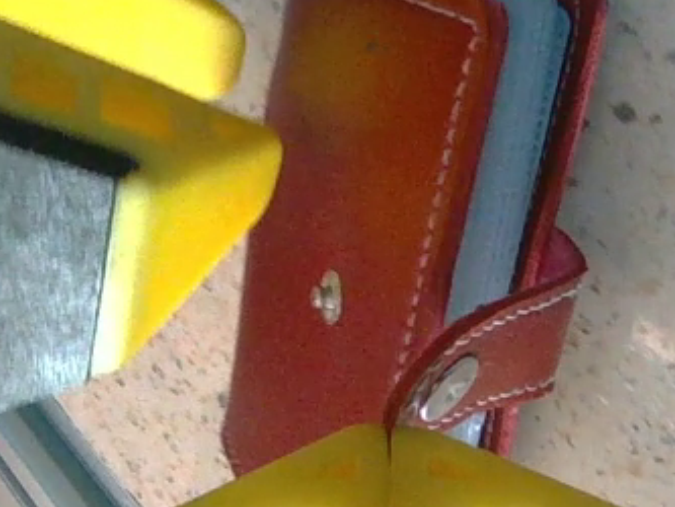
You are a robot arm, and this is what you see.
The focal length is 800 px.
Query: How far does the camera sit from pixel (611, 246)?
Result: 14.0 centimeters
Query: Find the distance between pixel (329, 370) and the camera.
Result: 14.9 centimeters
Query: Please estimate how far pixel (373, 11) lies from pixel (376, 90).
Result: 1.3 centimeters
Query: What's the 3D distance pixel (420, 49) to pixel (110, 71)?
Result: 4.5 centimeters
Query: Does the gap between the lens and pixel (376, 90) exceed 5.4 centimeters?
Result: Yes
Query: depth check: pixel (110, 71) beyond pixel (373, 11)?
Result: No
